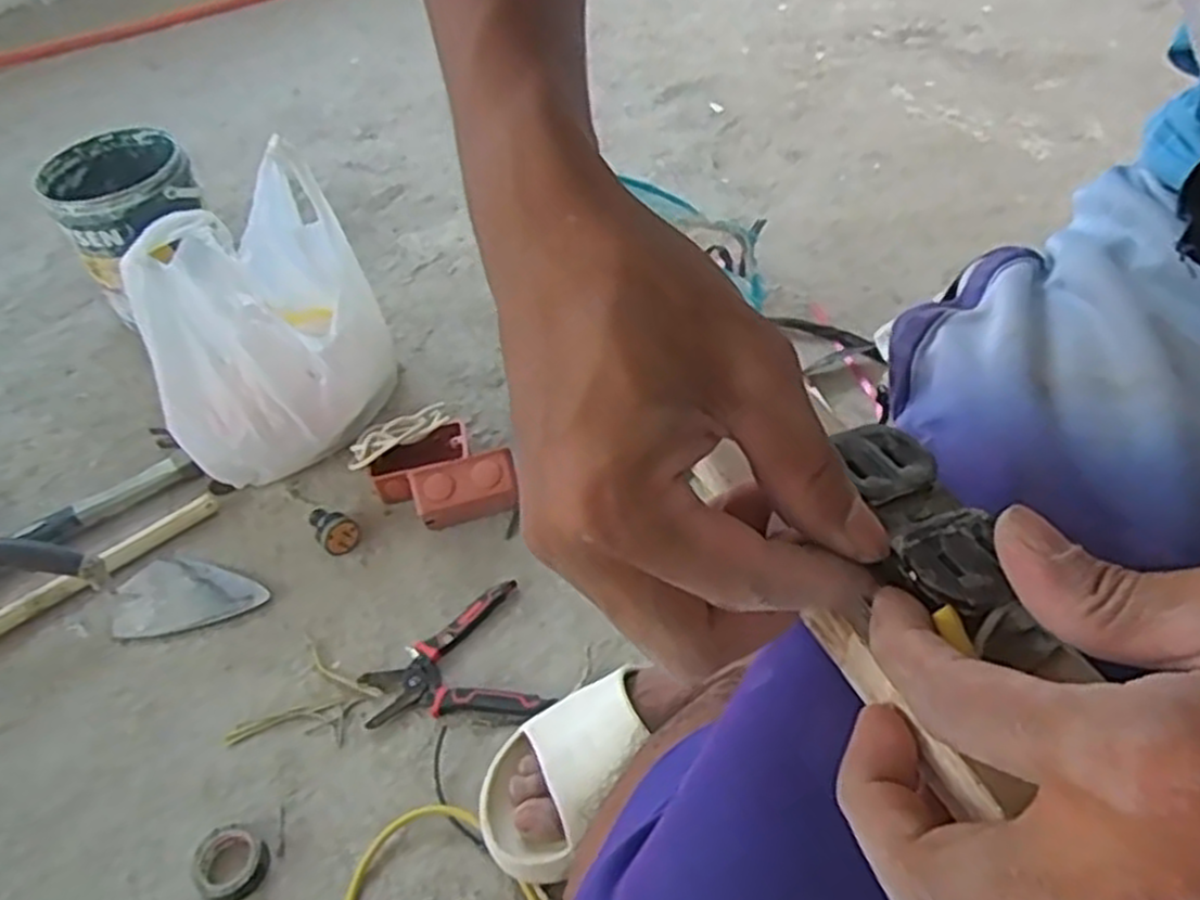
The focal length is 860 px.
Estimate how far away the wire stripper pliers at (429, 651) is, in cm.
75.3
